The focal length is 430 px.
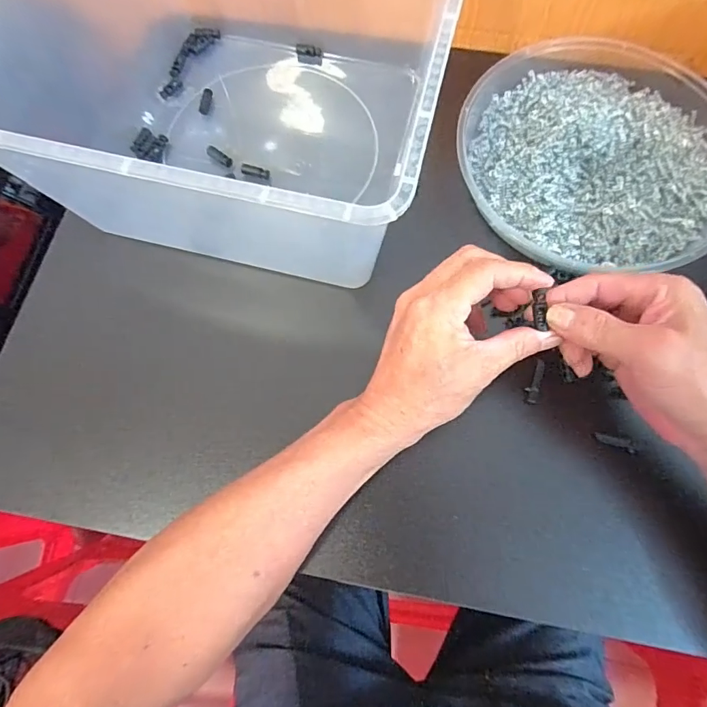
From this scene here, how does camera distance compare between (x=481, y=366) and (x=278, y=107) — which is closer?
(x=481, y=366)

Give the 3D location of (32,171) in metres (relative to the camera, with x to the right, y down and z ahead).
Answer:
(-0.224, -0.128, 0.304)

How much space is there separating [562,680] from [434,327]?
1.398ft

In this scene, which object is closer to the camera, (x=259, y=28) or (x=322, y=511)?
(x=322, y=511)

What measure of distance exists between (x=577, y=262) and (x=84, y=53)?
512 millimetres

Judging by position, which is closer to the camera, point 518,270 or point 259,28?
point 518,270

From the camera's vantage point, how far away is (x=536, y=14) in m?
0.39

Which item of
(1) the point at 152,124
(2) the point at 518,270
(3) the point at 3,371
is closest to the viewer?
(2) the point at 518,270

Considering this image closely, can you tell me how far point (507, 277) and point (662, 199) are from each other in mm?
200

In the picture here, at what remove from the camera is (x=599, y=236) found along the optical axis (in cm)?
34.1

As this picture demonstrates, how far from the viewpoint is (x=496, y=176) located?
0.37 meters

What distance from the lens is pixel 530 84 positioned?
396mm

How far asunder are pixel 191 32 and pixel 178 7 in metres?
0.03

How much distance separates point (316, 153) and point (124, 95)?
252 mm

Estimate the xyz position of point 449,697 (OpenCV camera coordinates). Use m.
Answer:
(0.092, 0.325, 0.413)

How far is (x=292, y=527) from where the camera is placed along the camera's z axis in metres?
0.26

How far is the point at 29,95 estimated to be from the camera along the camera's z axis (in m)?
0.41

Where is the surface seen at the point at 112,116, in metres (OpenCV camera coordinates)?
(-0.267, -0.265, 0.481)

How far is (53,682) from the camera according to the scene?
8.93 inches

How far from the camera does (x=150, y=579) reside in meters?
0.25

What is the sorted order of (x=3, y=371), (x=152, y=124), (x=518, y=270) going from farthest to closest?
(x=152, y=124) → (x=3, y=371) → (x=518, y=270)

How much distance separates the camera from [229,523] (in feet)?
0.84

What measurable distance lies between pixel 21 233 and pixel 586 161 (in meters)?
0.53
